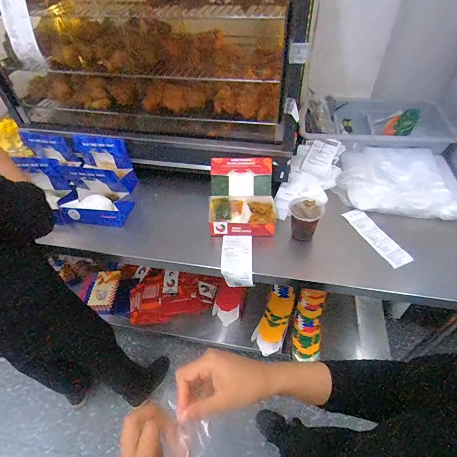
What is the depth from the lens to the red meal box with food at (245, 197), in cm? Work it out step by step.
Opposite edges: (241, 157), (241, 235)
Physical span parallel to the image plane ≈ 21.7 cm
Apparent span = 235 - 157 = 78 px
Focal length ≈ 300 px
Depth = focal length * physical span / apparent span = 300 * 21.7 / 78 = 83.5 cm
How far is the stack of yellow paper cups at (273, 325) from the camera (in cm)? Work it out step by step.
Opposite edges: (285, 286), (263, 356)
Physical span parallel to the image plane ≈ 30.3 cm
Apparent span = sqrt((285 - 263)^2 + (356 - 286)^2) = 73 px
Depth = focal length * physical span / apparent span = 300 * 30.3 / 73 = 124.5 cm
